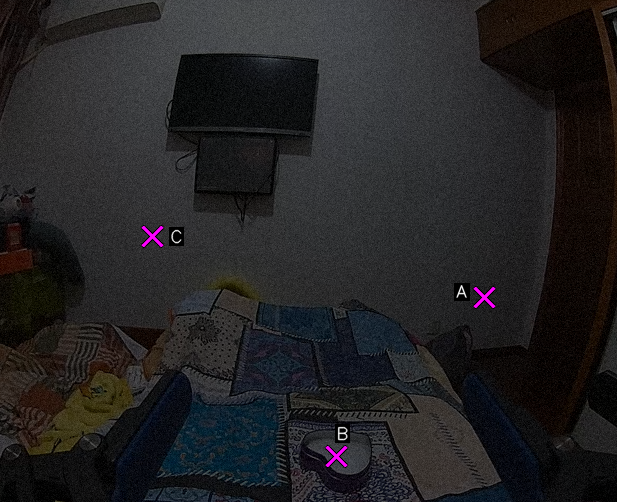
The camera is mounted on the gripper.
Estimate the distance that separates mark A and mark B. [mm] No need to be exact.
1906 mm.

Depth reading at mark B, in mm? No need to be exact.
367 mm.

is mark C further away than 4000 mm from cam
No.

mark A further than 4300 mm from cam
No.

